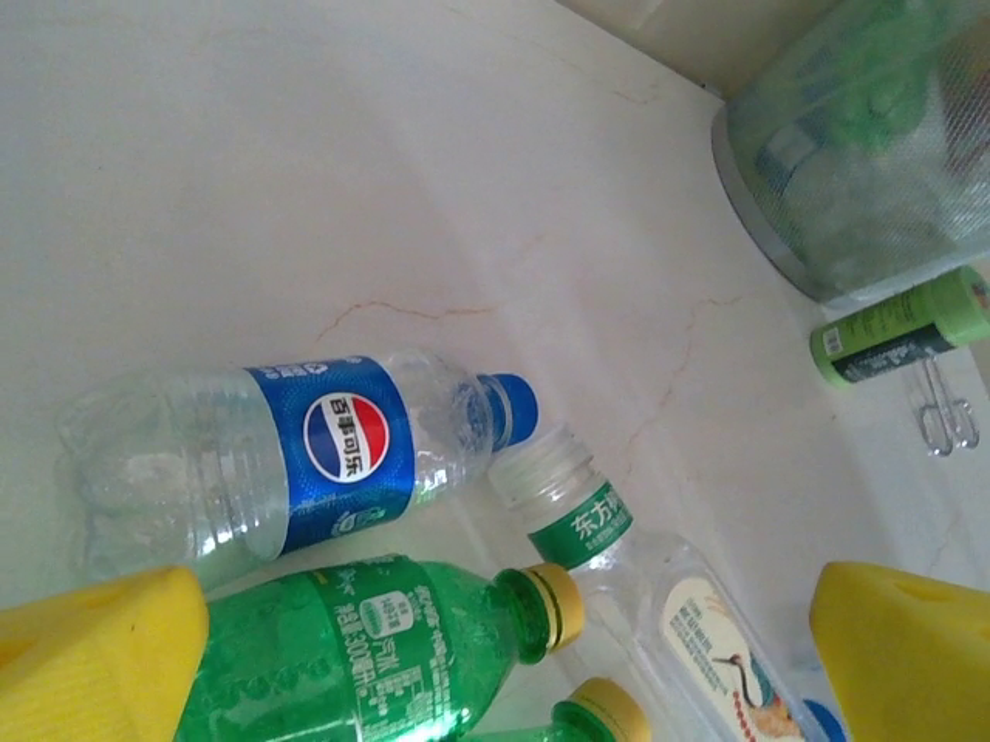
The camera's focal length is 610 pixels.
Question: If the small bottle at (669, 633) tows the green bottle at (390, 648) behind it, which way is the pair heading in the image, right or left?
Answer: Right.

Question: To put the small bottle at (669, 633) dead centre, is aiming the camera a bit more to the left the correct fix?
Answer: No.

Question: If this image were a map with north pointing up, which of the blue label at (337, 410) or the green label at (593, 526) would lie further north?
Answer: The blue label.

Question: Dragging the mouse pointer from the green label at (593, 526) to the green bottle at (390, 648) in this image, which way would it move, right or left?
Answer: Left.

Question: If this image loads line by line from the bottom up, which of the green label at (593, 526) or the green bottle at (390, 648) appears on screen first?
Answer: The green bottle.

